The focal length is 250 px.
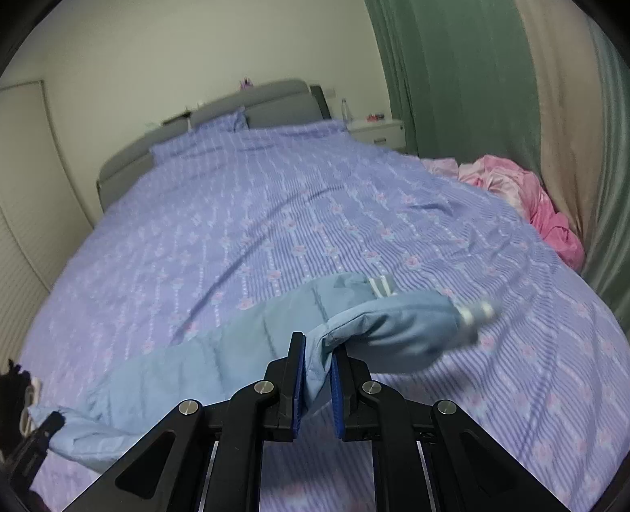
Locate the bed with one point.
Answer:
[292,215]

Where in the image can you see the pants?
(232, 356)

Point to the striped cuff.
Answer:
(473, 310)

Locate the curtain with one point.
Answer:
(454,74)

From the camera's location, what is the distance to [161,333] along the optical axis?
0.333 meters

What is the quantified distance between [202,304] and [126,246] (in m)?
0.542

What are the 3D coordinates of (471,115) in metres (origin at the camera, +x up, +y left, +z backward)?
(0.740, -0.794, -0.951)

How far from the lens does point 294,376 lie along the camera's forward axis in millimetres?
78

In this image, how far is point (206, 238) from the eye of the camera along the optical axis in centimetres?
53.8

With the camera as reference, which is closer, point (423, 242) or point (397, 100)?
point (423, 242)

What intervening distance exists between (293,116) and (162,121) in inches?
40.93

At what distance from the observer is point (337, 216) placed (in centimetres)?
48.1

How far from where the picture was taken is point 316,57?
1.463 meters

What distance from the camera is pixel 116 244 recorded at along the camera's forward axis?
2.362ft

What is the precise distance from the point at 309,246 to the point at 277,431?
0.373 m

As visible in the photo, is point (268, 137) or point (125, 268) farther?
point (268, 137)

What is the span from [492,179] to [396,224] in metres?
0.675

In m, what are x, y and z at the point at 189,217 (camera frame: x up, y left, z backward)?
(0.117, 0.365, -0.660)

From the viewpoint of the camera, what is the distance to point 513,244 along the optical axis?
0.326m

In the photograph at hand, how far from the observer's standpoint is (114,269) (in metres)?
0.559

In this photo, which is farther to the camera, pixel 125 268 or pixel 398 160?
pixel 398 160
